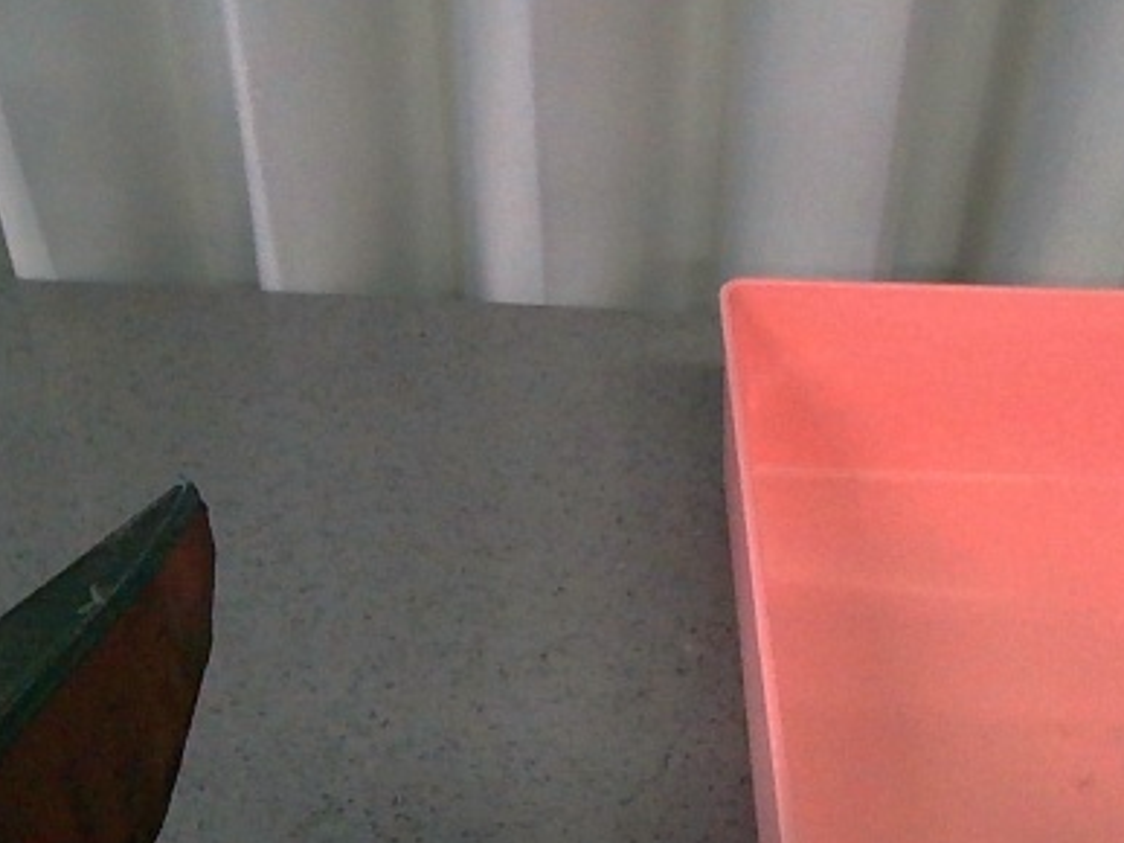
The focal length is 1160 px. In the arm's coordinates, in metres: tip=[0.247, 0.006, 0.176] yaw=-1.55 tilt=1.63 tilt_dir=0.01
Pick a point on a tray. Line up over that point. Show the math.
Tray: pixel (991, 754)
Where the gripper would land: below the picture
Gap right in the picture ≈ 0.136 m
Gap up in the picture ≈ 0.213 m
Picture right, in the arm's axes = (cos(yaw), sin(yaw)) = (cos(-1.55), sin(-1.55)) = (0.021, -1.000)
Picture up, in the arm's axes = (-sin(yaw), cos(yaw)) = (1.000, 0.021)
Move = gap right · picture right + gap up · picture up = 0.136 · (0.021, -1.000) + 0.213 · (1.000, 0.021) = (0.216, -0.132) m
Target = tip + move = (0.247, 0.006) + (0.216, -0.132) = (0.463, -0.126) m
Distance to move = √(0.216² + (-0.132)²) = 0.253 m
Already lined up (within 0.02 m)? 0.253 ≥ 0.02, so no
